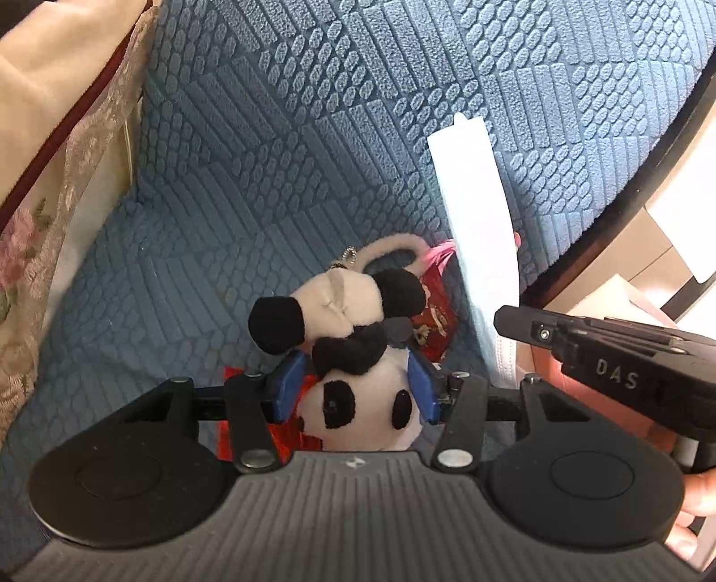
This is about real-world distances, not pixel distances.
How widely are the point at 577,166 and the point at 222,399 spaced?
25.5 cm

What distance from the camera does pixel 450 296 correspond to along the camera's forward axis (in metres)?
0.28

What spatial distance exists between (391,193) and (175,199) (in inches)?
6.35

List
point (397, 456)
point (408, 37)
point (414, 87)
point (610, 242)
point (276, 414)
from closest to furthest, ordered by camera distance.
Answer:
point (397, 456) < point (276, 414) < point (408, 37) < point (414, 87) < point (610, 242)

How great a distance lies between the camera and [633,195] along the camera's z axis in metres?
0.20

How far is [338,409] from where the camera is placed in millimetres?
149

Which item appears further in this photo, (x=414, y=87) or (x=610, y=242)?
(x=610, y=242)

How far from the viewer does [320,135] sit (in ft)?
0.66

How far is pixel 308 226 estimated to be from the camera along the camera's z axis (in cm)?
24.5

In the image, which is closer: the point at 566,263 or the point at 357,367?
the point at 357,367

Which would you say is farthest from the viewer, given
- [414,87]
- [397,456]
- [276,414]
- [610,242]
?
[610,242]

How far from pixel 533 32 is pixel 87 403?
334 millimetres

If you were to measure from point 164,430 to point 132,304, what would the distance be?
15.4 centimetres

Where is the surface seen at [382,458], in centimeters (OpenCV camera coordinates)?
(0.5, 3.6, 6.1)

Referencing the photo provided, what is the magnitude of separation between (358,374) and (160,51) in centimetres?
22.2

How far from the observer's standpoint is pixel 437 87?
0.575ft

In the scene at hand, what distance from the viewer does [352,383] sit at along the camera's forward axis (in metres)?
0.15

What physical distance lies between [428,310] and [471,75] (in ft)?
0.53

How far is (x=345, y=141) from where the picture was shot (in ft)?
0.67

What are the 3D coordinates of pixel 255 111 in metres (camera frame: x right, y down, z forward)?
(-0.065, -0.108, 0.186)

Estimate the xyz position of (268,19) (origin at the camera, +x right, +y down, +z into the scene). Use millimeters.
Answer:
(-51, -150, 143)

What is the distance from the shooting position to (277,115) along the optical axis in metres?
0.19

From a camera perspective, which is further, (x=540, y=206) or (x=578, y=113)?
(x=540, y=206)
